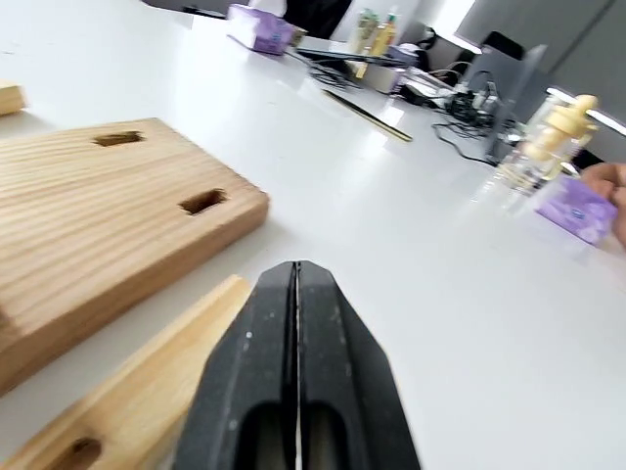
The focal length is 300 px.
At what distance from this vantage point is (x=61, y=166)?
175 millimetres

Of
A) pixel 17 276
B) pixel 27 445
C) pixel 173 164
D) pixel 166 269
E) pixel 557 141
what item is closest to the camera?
pixel 27 445

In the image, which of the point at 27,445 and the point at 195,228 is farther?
the point at 195,228

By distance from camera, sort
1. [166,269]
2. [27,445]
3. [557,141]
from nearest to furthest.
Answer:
1. [27,445]
2. [166,269]
3. [557,141]

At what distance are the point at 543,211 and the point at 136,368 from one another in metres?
0.680

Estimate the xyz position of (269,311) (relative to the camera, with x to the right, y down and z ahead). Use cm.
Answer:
(-0.8, 1.4, 7.1)

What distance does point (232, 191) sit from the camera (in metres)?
0.216

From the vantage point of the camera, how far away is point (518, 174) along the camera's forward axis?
604mm

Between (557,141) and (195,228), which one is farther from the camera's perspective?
(557,141)

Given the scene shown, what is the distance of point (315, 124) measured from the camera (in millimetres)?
466

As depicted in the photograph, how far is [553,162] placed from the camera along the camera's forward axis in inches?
22.46

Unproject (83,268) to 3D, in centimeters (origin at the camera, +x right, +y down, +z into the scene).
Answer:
(-10.1, 0.8, 13.6)

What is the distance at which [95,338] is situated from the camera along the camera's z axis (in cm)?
14.0

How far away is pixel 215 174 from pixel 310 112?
34.0 cm

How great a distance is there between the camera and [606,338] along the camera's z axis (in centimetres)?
31.1

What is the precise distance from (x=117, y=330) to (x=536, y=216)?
64.8cm

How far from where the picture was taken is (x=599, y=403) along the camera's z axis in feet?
0.766

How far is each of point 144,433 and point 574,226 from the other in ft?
2.298

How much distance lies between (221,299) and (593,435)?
0.906 feet

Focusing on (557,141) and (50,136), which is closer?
(50,136)

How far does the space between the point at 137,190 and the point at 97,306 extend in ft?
0.264

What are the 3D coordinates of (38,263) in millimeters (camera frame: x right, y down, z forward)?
(-116, 5, 129)

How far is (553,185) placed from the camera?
1.846ft
